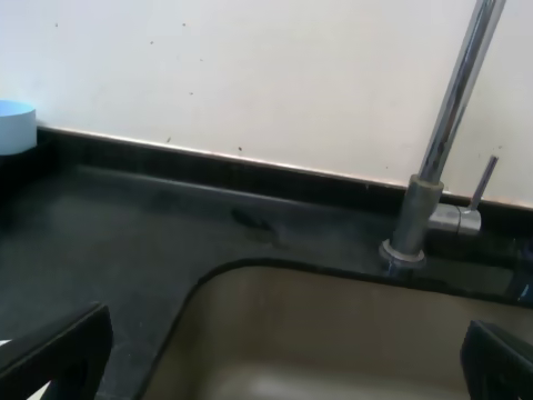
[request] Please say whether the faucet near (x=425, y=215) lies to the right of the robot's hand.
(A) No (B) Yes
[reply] (B)
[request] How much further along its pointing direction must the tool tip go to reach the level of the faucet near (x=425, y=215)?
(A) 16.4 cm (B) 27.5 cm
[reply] (B)
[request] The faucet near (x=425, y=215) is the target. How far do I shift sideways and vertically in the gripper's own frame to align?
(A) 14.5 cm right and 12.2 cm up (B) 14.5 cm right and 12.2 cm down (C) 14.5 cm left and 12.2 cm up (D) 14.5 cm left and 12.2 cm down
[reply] (B)
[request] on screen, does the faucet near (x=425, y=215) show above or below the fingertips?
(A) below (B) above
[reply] (B)
